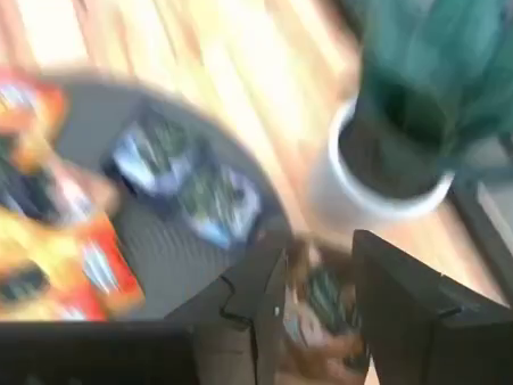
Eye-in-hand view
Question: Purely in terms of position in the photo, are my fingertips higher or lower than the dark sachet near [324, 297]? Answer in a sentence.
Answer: The fingertips are higher in the photo.

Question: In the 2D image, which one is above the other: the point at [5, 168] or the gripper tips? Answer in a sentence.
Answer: In the 2D image, the point at [5, 168] is above the gripper tips.

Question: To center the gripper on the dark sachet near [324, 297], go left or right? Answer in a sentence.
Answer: The dark sachet near [324, 297] is positioned to the gripper's right.

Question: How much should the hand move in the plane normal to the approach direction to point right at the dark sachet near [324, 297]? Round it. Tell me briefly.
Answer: The gripper should go 1 centimeter right and 9 centimeters down.

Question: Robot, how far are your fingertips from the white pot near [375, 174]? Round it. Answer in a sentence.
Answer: Distance from the claw tips to the white pot near [375, 174] is estimated at 16 centimeters.

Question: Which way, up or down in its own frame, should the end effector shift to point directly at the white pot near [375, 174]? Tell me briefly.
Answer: It's down.

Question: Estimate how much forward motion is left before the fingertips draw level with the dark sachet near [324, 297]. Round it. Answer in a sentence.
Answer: The dark sachet near [324, 297] lies ahead of the gripper tips, along the gripper axis, by 9 centimeters.

